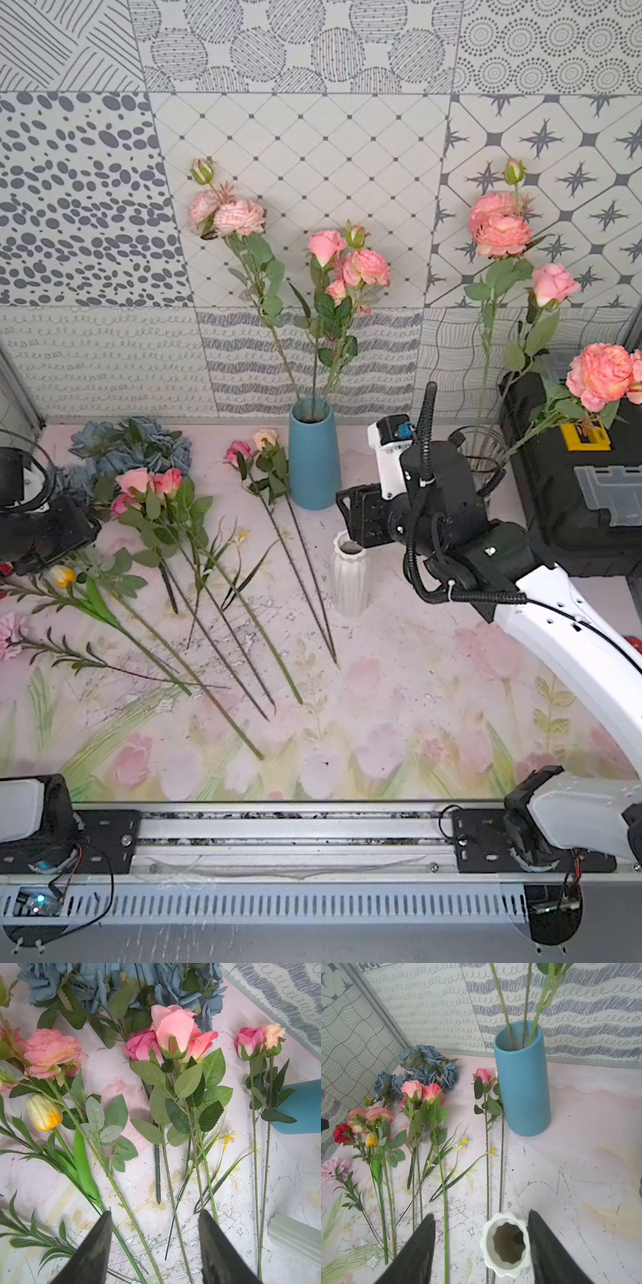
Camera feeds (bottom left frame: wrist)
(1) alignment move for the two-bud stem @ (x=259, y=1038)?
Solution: right 19.1 cm, up 6.3 cm
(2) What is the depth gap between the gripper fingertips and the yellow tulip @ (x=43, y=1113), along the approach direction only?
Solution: 13.1 cm
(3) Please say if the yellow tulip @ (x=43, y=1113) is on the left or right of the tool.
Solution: left
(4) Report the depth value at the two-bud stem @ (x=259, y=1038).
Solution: 32.9 cm
